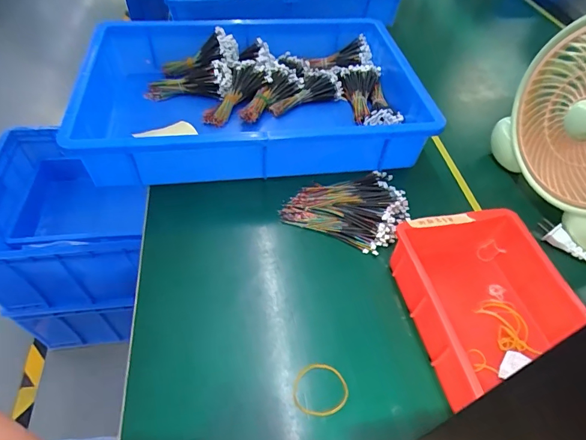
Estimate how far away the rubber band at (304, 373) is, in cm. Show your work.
Edge pixels: (292, 390), (349, 390)
Physical size ≈ 4.9 cm
Apparent size = 349 − 292 = 57 px
Focal length ≈ 390 px
Distance = focal length × physical size / apparent size = 390 × 4.9 / 57 = 33.5 cm
